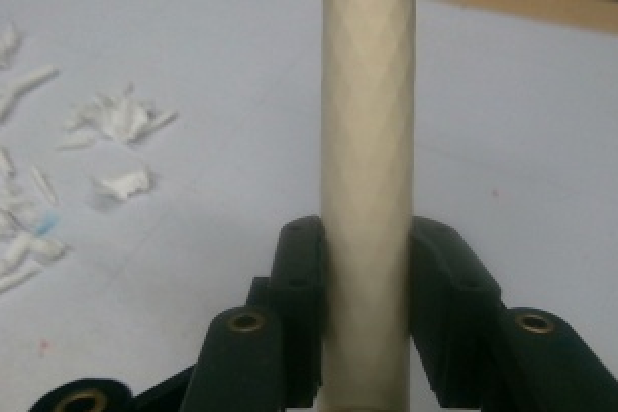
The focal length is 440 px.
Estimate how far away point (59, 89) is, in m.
0.257
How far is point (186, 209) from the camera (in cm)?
20.4
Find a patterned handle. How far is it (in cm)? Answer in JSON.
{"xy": [366, 182], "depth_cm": 9.3}
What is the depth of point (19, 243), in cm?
19.2
